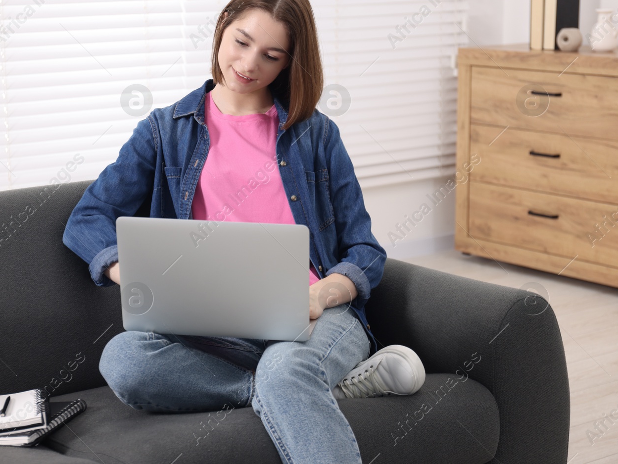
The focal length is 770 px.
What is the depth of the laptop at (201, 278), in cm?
138.2
